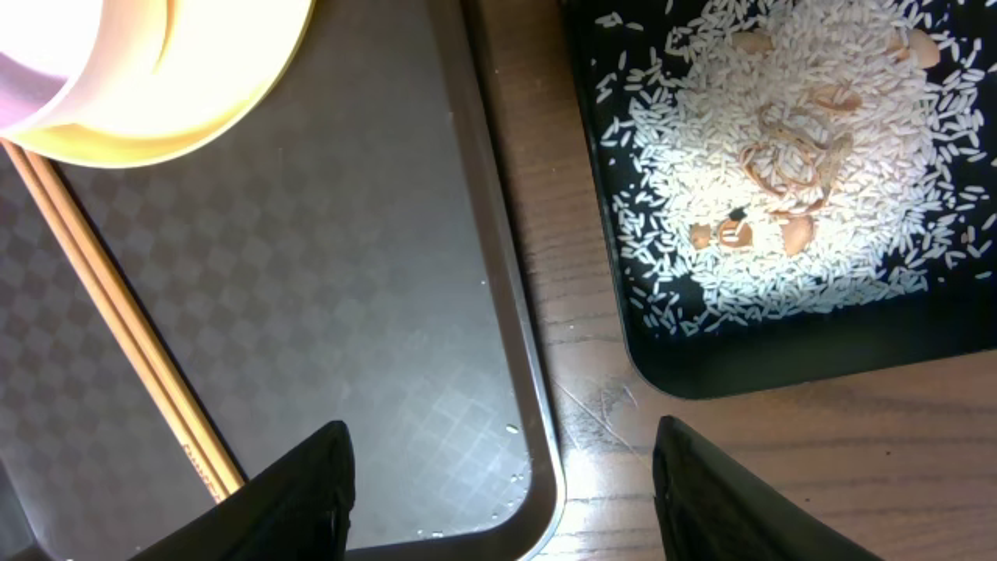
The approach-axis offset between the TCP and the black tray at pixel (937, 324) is 0.094 m.
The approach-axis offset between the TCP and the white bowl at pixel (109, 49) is 0.117 m.
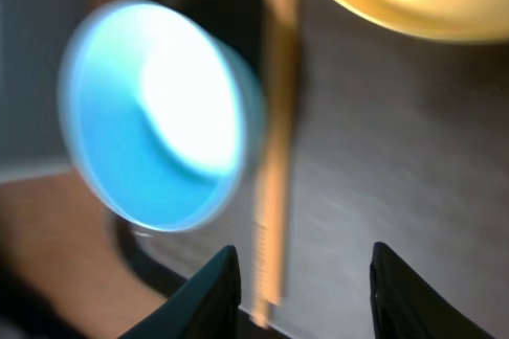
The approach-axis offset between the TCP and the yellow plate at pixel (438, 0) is 0.098 m.
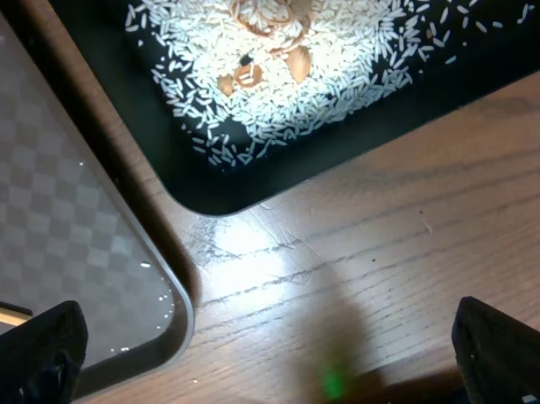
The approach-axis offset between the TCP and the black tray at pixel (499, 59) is 0.118 m.
